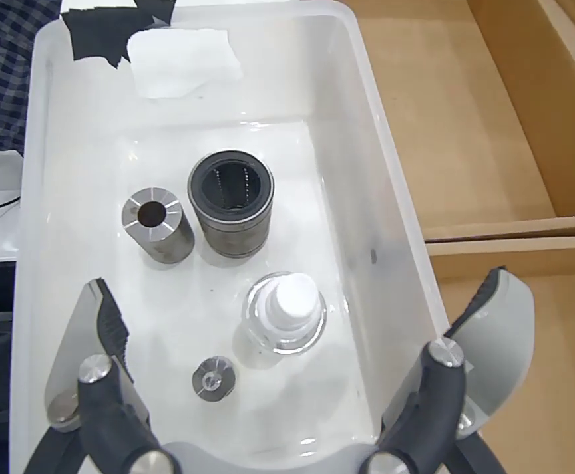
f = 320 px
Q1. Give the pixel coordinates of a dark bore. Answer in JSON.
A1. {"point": [154, 221]}

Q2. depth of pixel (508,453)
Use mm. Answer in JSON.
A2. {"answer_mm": 213}

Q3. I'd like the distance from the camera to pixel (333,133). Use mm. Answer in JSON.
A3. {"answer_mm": 260}

